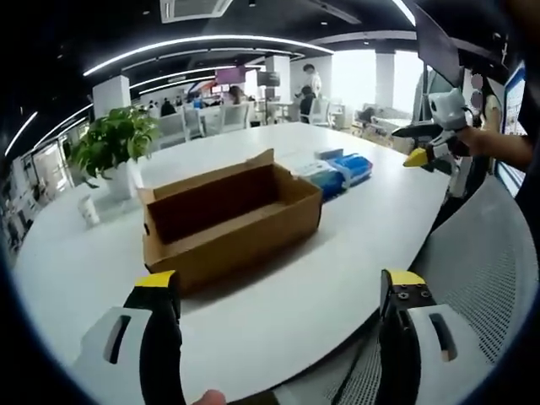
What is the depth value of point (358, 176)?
About 0.48m.
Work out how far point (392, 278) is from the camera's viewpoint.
About 0.08m.
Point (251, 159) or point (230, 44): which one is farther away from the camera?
Point (230, 44).
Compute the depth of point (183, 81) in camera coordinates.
About 4.94m.
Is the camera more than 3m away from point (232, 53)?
Yep.
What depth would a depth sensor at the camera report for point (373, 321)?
About 0.17m.
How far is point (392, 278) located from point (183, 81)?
About 7.34m.
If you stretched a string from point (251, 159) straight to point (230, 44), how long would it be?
About 5.63m.
